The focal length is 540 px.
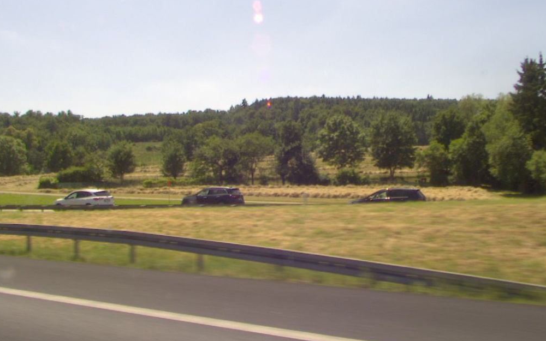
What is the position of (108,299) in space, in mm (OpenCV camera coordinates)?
(-2415, 1826, 7838)

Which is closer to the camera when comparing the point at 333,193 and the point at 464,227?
the point at 464,227

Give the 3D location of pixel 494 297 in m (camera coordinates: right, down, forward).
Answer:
(3.41, 1.89, 8.17)

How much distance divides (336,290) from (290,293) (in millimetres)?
847

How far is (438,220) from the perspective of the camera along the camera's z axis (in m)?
14.4

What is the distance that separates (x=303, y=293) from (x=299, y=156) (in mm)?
71765

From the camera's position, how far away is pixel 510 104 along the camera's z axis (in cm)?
6980

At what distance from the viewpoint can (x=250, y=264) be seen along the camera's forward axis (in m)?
10.9

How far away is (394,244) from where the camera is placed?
43.5ft

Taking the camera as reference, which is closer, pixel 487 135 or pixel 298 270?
pixel 298 270

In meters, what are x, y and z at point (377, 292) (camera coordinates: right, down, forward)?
(1.64, 1.84, 8.32)

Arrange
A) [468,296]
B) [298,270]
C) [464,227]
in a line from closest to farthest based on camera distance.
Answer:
[468,296]
[298,270]
[464,227]

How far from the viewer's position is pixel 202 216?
18665 mm

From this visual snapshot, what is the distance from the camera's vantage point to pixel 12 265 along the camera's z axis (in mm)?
11580

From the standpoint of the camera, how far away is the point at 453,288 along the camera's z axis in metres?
8.40

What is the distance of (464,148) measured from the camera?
77.7m

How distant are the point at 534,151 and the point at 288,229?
53.1 metres

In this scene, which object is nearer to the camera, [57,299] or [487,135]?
[57,299]

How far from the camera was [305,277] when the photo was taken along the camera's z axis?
1018 cm

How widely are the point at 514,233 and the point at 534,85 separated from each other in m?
60.2

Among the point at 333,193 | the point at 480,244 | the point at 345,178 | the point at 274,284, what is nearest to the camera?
the point at 274,284

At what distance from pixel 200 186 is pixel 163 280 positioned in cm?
6801

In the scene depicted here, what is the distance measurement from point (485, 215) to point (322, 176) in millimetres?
65693
